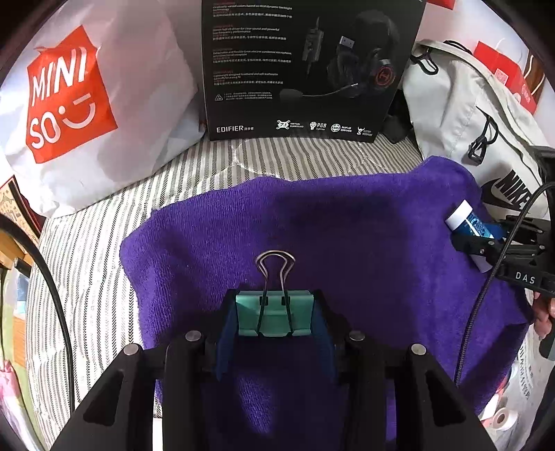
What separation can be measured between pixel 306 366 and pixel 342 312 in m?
0.04

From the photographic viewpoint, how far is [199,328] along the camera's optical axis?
10.2 centimetres

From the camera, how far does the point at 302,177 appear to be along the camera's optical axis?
195 mm

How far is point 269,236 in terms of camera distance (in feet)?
0.45

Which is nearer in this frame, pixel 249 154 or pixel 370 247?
pixel 370 247

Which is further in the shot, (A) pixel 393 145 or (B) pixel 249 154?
(A) pixel 393 145

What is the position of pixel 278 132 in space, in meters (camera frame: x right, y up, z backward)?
(0.004, 0.121, -0.215)

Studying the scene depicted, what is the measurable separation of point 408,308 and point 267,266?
0.356 ft

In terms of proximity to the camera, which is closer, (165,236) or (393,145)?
(165,236)

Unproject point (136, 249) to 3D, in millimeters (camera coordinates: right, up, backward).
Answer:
(-80, -5, -105)

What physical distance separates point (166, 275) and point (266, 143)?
6.89 inches

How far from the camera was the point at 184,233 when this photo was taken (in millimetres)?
117

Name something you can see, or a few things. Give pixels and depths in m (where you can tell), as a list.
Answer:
- teal binder clip (274, 317): 0.110 m
- purple towel (347, 236): 0.152 m
- white Nike bag (479, 132)
- striped bed (104, 222): 0.150 m
- Miniso bag (87, 104)
- black headset box (305, 69): 0.150 m

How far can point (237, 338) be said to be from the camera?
0.11 meters

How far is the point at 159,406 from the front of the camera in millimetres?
80

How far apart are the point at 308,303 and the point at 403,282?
87 millimetres

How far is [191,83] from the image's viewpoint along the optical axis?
14.6 cm

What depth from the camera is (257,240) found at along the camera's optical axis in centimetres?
13.5
